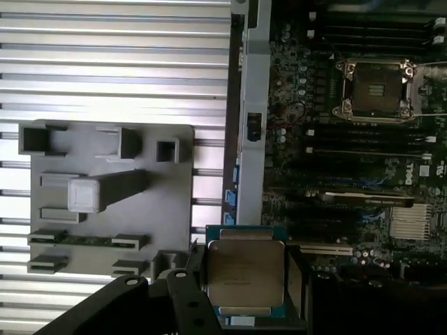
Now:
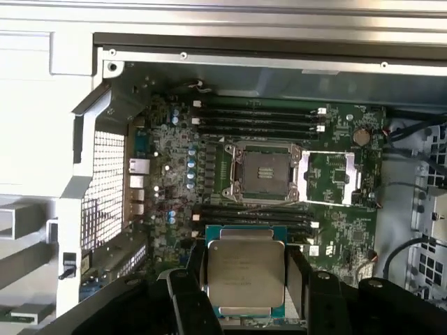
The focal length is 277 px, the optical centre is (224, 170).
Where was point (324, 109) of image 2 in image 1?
[443, 19]
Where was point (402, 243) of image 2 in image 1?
out of view
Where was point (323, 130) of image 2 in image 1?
[442, 40]
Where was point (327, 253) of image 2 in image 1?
[438, 173]
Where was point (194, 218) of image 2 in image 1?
[309, 133]
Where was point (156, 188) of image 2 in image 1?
hidden
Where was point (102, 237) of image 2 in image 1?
hidden
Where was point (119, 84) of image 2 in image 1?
out of view
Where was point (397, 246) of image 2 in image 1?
out of view
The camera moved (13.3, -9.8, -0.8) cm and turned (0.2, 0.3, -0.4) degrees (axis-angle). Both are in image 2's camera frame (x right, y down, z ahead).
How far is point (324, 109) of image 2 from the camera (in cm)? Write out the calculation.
In image 1: (443, 19)
Lens distortion: small
Corrected for the turn = (443, 19) rotated by (-0.2, -0.3, 0.4) degrees = (441, 22)
Parallax in x = 441 - 324 = 117 px
Pixels from centre = 441 - 224 = 217 px
Depth = (focal length × move right - pixels from centre × move ahead) / parallax = (277 × 13.3 - 217 × (-0.8)) / 117 = (3684.1 - (-173.6)) / 117 = 3857.7 / 117 = 33.0 cm
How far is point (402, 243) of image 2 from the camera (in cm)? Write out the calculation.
In image 1: out of view, so can't triangulate
Depth ≈ 36.1 cm
